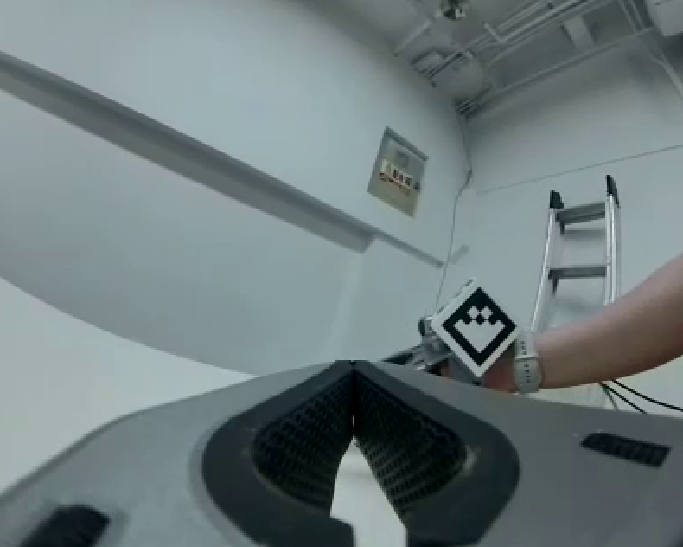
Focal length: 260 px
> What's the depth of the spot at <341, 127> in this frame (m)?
1.567
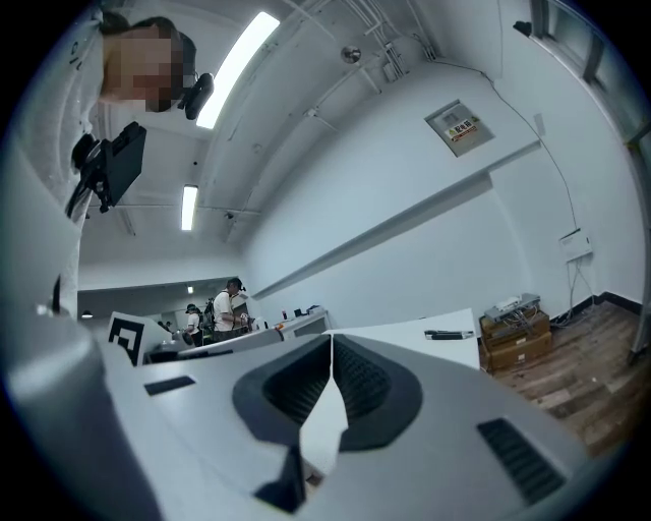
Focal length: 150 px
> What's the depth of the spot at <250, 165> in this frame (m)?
2.338
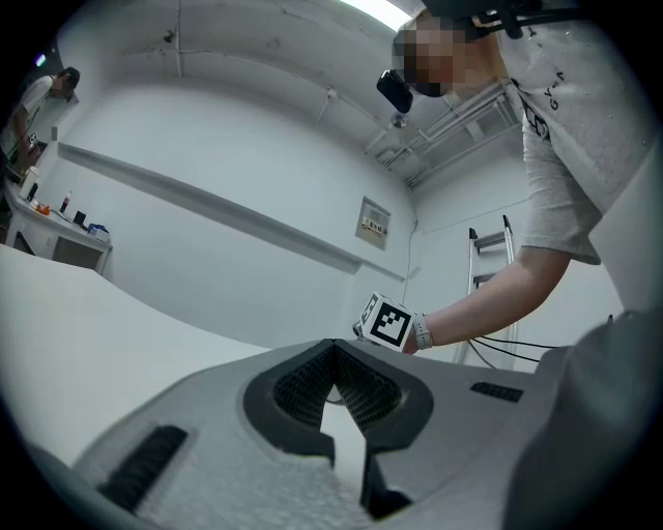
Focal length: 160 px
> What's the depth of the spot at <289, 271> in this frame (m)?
1.456
